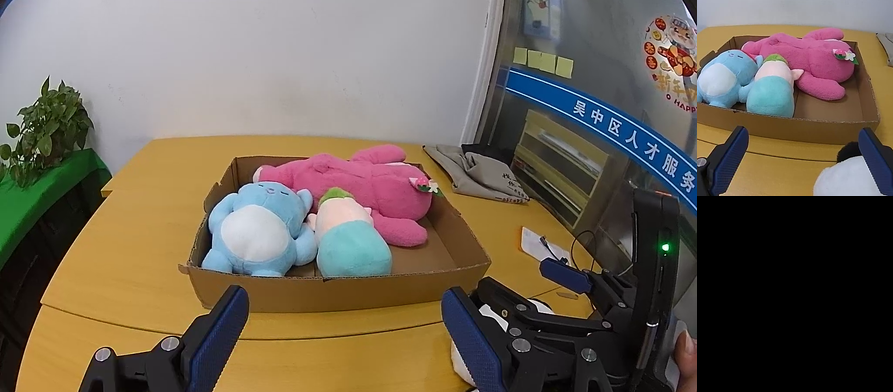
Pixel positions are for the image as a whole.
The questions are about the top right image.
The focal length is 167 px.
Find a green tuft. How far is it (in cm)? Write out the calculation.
Location: (776, 57)
Edges: (766, 57), (786, 60)
Size in the image = √((786 - 766)² + (60 - 57)²) = 20 px
Real size ≈ 4.8 cm
Distance = focal length × real size / size in the image = 167 × 4.8 / 20 = 40.1 cm
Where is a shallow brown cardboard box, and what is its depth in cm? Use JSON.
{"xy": [758, 125], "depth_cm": 30.4}
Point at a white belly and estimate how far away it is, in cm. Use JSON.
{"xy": [720, 81], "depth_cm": 34.0}
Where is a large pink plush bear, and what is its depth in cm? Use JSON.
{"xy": [810, 60], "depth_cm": 43.9}
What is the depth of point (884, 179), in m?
0.069
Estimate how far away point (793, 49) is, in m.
0.439
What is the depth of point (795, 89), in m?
0.457
